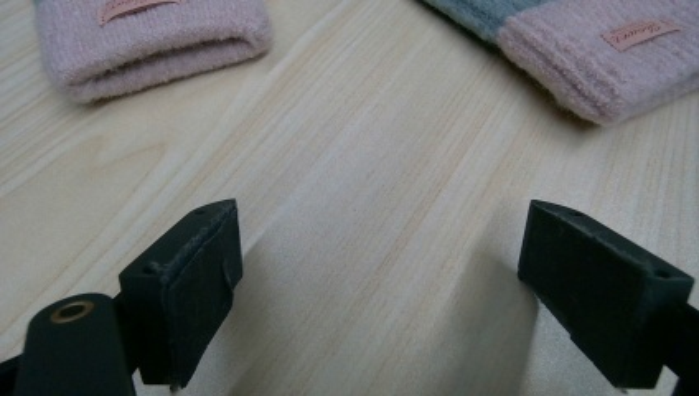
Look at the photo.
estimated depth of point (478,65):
6 inches
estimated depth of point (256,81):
5 inches
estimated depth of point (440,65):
6 inches
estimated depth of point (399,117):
5 inches
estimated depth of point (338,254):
4 inches
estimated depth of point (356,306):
4 inches
